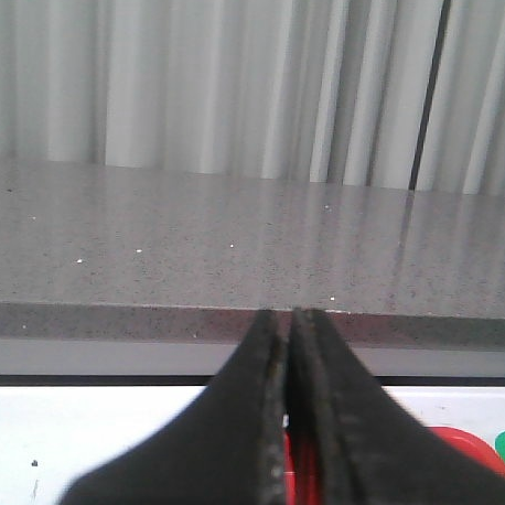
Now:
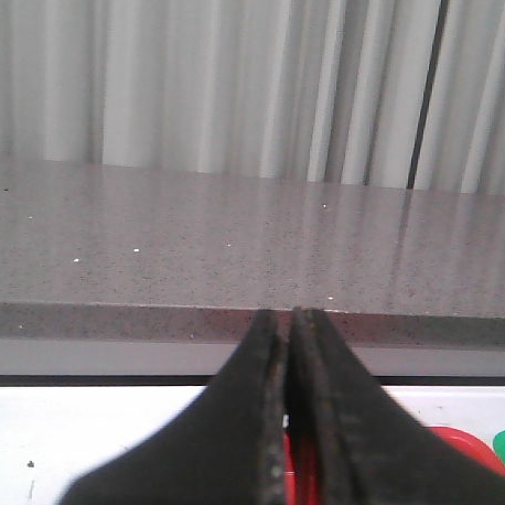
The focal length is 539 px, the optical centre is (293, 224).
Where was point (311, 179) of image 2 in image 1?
[313, 180]
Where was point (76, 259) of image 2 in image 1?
[80, 260]
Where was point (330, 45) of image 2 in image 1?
[332, 47]
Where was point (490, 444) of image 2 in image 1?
[492, 445]
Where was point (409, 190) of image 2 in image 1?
[411, 191]
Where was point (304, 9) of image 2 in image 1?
[307, 11]
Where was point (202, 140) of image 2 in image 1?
[204, 141]
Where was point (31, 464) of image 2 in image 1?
[35, 463]
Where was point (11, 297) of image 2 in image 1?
[15, 297]
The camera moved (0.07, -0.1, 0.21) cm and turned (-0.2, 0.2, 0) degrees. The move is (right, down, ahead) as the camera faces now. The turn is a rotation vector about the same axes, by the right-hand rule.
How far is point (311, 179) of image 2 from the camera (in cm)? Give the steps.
Match in image 1: (313, 180)
Lens distortion: small
Without the rotation = (313, 180) rotated by (0.2, -0.2, 0) degrees = (311, 178)
Parallax in y = 178 − 179 = -1 px, too small to triangulate
Depth by eye ≈ 120.7 cm
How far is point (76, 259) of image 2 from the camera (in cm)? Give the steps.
Match in image 1: (80, 260)
Lens distortion: small
Without the rotation = (80, 260) rotated by (0.2, -0.2, 0) degrees = (78, 258)
Parallax in x = 78 − 76 = 2 px, too small to triangulate
Depth by eye ≈ 65.1 cm
